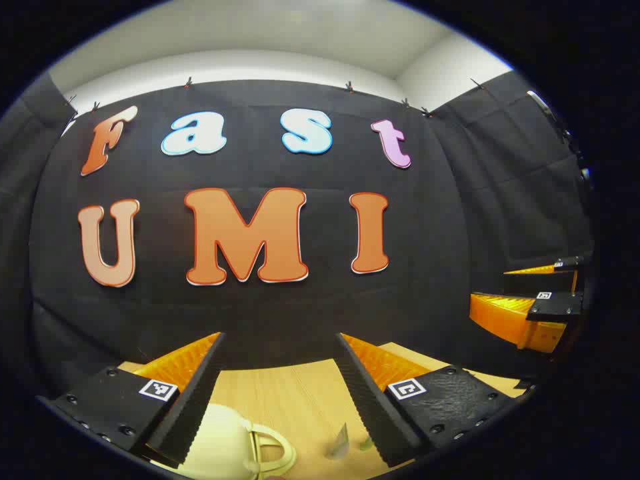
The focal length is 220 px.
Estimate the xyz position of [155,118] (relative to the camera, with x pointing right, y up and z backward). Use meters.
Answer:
(-0.590, 0.549, -0.497)

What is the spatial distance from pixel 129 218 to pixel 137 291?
0.903 ft

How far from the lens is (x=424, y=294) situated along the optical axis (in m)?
0.83

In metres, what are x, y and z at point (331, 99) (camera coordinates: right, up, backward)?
(0.085, 0.693, -0.745)

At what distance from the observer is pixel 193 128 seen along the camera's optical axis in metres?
0.54

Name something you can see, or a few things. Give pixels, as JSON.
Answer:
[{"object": "pale cream suitcase", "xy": [227, 443]}]

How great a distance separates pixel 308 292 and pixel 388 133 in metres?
0.83

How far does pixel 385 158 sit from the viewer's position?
0.79 meters

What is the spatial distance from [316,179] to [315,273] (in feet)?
1.18

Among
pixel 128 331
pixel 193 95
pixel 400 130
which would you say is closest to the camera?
pixel 128 331

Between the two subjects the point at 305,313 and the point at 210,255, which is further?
the point at 305,313

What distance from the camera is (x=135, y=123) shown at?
18.54 inches

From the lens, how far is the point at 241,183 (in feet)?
1.95

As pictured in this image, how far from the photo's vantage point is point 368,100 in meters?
0.81

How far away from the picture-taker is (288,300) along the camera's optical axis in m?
0.66

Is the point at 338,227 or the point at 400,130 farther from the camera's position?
the point at 400,130

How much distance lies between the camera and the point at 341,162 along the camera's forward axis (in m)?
0.73

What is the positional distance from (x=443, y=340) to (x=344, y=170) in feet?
3.48
